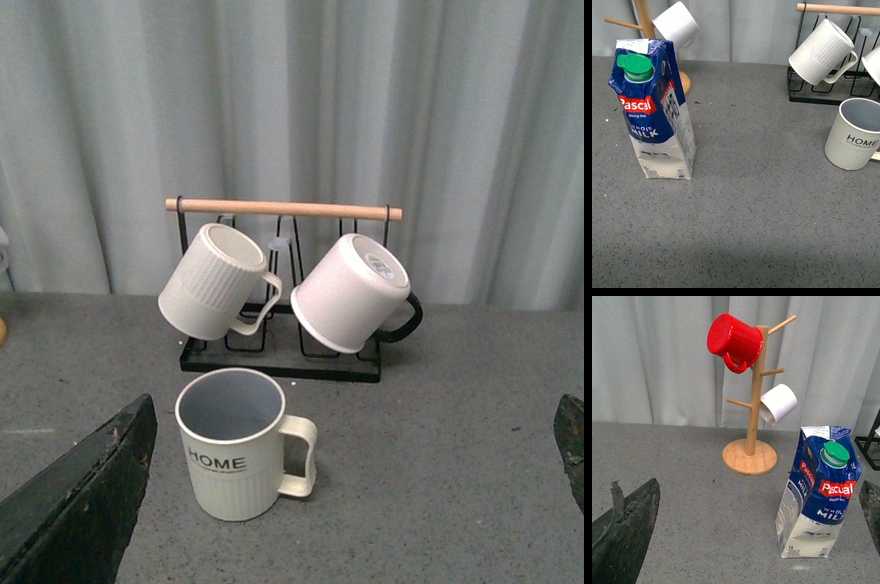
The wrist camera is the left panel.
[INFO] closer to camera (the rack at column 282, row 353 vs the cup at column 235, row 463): The cup
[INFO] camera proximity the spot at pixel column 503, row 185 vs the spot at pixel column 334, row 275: The spot at pixel column 334, row 275
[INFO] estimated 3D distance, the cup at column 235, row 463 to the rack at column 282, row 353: 23.9cm
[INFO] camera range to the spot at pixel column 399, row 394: 51.9cm
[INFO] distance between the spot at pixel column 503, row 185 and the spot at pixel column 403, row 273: 24.9cm
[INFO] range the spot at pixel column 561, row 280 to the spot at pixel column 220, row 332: 47.9cm
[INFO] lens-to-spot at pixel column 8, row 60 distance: 53.8cm
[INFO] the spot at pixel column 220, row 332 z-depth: 51.3cm
